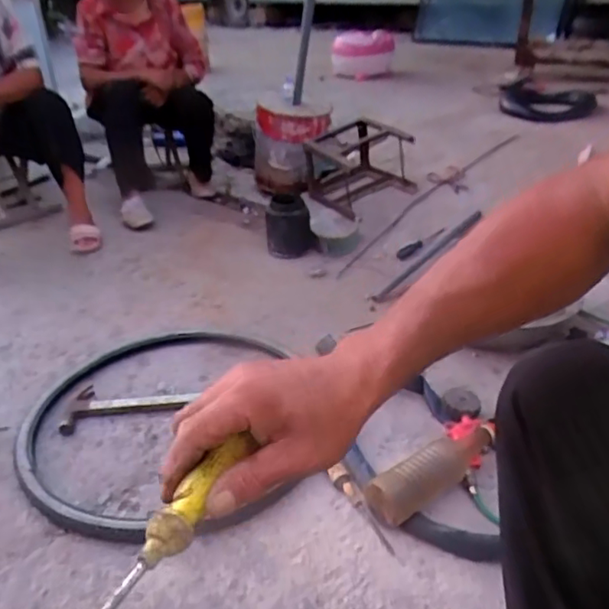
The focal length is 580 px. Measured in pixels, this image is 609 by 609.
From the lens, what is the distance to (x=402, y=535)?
90.0 cm

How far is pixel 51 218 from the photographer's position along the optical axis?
6.925 ft

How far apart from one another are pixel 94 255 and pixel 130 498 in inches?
44.16

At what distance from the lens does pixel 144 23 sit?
2069mm

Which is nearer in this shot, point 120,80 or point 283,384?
point 283,384

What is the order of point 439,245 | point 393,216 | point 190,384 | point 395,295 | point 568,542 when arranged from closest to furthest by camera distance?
point 568,542 < point 190,384 < point 395,295 < point 439,245 < point 393,216

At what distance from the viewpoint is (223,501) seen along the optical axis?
344 mm

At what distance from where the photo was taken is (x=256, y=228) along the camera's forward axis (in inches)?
83.77

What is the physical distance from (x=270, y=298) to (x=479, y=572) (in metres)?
0.855

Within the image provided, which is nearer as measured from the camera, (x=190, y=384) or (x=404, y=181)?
(x=190, y=384)

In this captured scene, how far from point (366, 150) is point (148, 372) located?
1223 millimetres

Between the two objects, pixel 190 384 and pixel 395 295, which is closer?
pixel 190 384

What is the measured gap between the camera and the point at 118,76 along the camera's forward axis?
6.800 feet

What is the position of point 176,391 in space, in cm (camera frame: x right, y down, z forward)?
(-27.0, 18.3, 122.4)

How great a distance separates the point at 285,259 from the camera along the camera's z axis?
180.9 centimetres

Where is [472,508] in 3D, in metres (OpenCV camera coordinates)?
(0.266, 0.323, 0.923)

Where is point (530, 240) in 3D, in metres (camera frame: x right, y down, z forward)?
(0.156, -0.044, 0.402)

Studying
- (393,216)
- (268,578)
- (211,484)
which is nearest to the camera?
(211,484)

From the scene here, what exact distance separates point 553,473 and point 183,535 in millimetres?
356

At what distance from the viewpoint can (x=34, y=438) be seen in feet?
3.666

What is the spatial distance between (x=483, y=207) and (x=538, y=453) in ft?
4.742

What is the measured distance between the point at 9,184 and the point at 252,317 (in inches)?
56.24

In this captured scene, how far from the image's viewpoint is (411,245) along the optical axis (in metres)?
1.746
